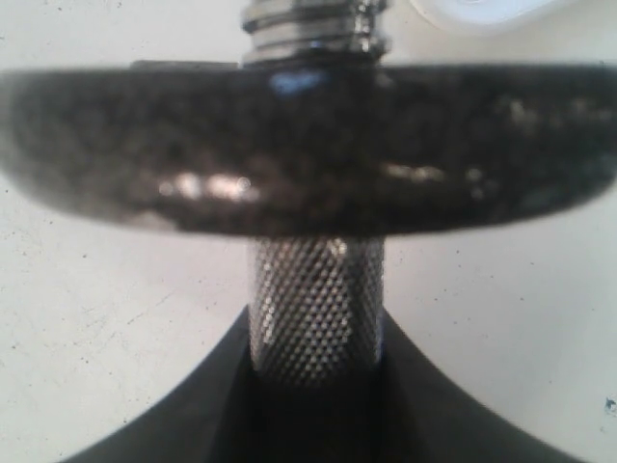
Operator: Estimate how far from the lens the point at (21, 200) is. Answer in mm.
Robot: 168 mm
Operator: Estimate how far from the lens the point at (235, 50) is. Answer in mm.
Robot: 183 mm
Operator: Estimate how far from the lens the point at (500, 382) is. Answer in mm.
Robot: 173 mm
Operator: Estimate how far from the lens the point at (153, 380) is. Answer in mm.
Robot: 164 mm
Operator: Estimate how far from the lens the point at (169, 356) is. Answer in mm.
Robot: 165 mm
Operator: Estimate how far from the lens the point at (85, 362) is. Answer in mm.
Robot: 163 mm
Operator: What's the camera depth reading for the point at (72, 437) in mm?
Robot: 160 mm
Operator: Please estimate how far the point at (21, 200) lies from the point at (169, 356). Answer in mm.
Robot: 75 mm
